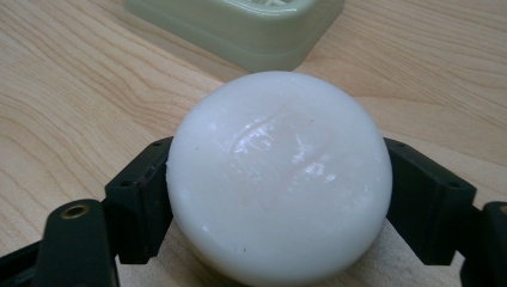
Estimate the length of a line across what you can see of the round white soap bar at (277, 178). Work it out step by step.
True span ~ 6.3 cm
Edge pixels: (168, 178), (391, 178)
Span in pixels = 391 - 168 = 223 px
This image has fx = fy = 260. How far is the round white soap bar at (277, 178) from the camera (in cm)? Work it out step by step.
Distance = focal length * true span / span in pixels = 260 * 6.3 / 223 = 7.3 cm
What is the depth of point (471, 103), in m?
0.121
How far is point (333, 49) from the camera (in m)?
0.138
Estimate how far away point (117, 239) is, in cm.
6.7
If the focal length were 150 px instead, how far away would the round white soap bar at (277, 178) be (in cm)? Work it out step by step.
Distance = focal length * true span / span in pixels = 150 * 6.3 / 223 = 4.2 cm
